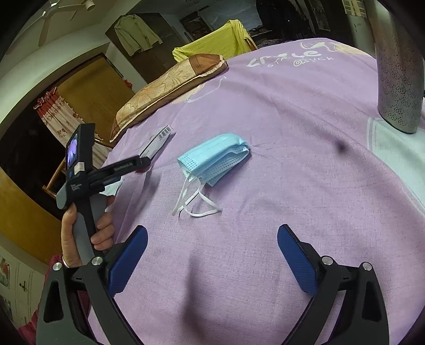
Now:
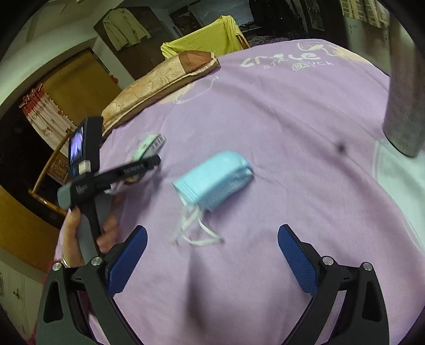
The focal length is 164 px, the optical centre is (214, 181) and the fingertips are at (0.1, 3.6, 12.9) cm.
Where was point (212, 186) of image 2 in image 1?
[211, 159]
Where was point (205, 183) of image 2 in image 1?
[204, 156]
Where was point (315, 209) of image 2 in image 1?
[309, 179]
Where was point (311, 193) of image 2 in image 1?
[305, 164]
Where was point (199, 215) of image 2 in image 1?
[199, 186]
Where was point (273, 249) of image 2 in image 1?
[267, 215]
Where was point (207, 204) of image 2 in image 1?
[207, 178]
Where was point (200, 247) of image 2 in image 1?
[199, 217]
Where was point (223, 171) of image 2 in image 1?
[221, 147]
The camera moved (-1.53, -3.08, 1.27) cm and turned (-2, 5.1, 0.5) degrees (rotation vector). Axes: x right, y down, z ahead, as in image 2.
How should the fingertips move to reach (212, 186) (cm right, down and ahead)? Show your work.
Same point in image 1: (211, 159)
Lens distortion: small
Corrected for the turn = (211, 159) rotated by (2, -5.1, -0.5) degrees = (196, 153)
Parallax in y = 153 - 186 = -33 px
Pixels from centre = 153 - 181 = -28 px
Depth = (focal length * move down - pixels from centre * move ahead) / parallax = (164 * (-3.08) - (-28) * 1.27) / (-33) = (-505.12 - (-35.56)) / (-33) = -469.56 / (-33) = 14.2 cm
Right of the camera = (x - centre x) * depth / focal length = (212 - 214) * 14.2 / 164 = -0.2 cm
Down from the camera = (y - centre y) * depth / focal length = (186 - 181) * 14.2 / 164 = 0.4 cm
Offset = (right, down, depth) - fingertips = (-0.2, 0.4, 14.2) - (0.1, 3.6, 12.9) = (-0.3, -3.2, 1.3) cm
Between the fingers? no
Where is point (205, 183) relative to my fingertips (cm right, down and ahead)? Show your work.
Same point in image 1: (204, 156)
Lens distortion: small
Corrected for the turn = (204, 156) rotated by (2, -5.1, -0.5) degrees = (189, 150)
Parallax in y = 150 - 183 = -33 px
Pixels from centre = 150 - 181 = -31 px
Depth = (focal length * move down - pixels from centre * move ahead) / parallax = (164 * (-3.08) - (-31) * 1.27) / (-33) = (-505.12 - (-39.37)) / (-33) = -465.75 / (-33) = 14.1 cm
Right of the camera = (x - centre x) * depth / focal length = (205 - 214) * 14.1 / 164 = -0.8 cm
Down from the camera = (y - centre y) * depth / focal length = (183 - 181) * 14.1 / 164 = 0.2 cm
Offset = (right, down, depth) - fingertips = (-0.8, 0.2, 14.1) - (0.1, 3.6, 12.9) = (-0.9, -3.4, 1.2) cm
Between the fingers? no
